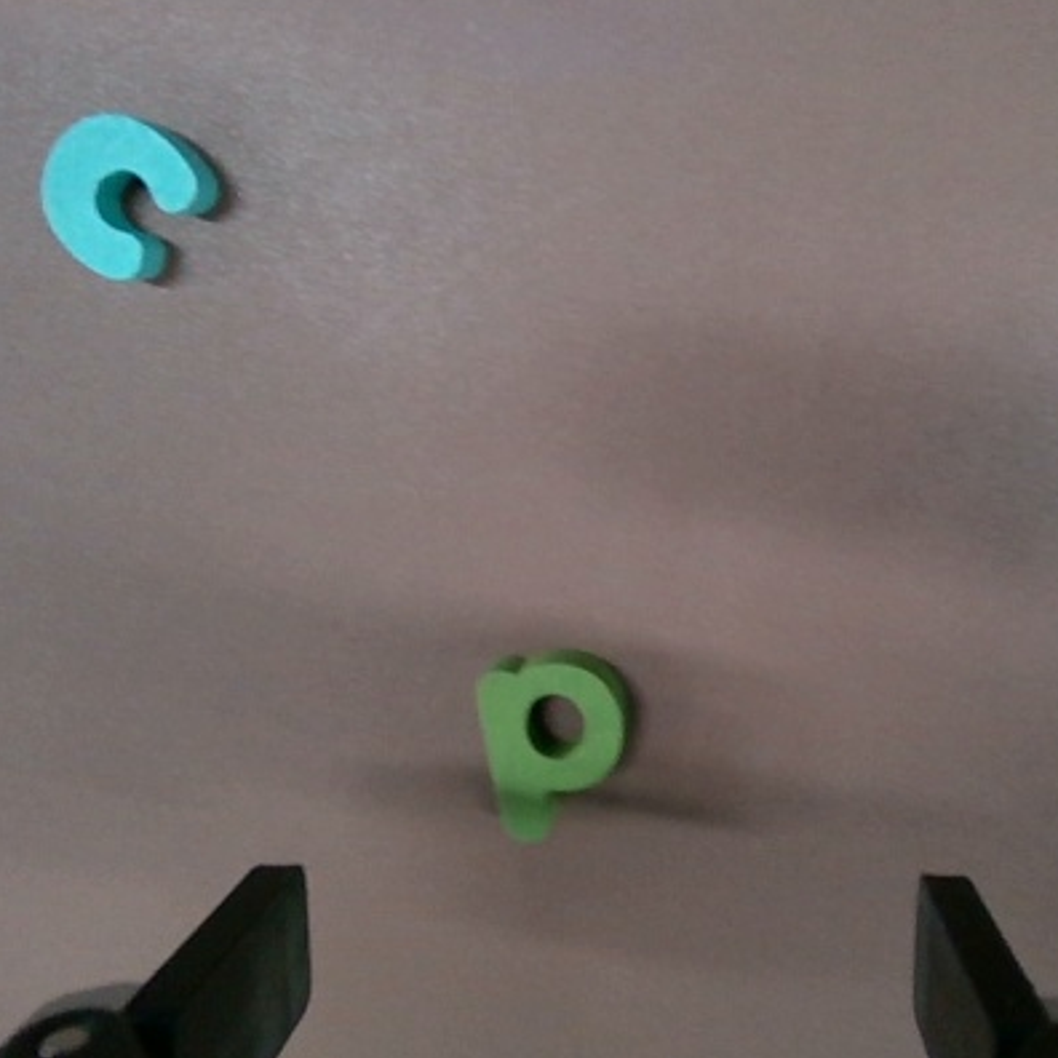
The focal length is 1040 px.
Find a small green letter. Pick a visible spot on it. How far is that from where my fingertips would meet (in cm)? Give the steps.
Where the fingertips would meet: at (614, 924), depth: about 16.4 cm
Small green letter: at (538, 762), depth: about 18.2 cm
Forward = object depth - fingertip depth = 18.2 - 16.4 = 1.8 cm
Right of the fingertips: about -1.4 cm
Down from the fingertips: about -2.2 cm
Total distance = sqrt(forward^2 + right^2 + down^2) = sqrt(1.8^2 + (-1.4)^2 + (-2.2)^2) = 3.2 cm
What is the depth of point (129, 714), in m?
0.190
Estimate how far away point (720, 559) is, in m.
0.181
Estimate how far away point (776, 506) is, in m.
0.179
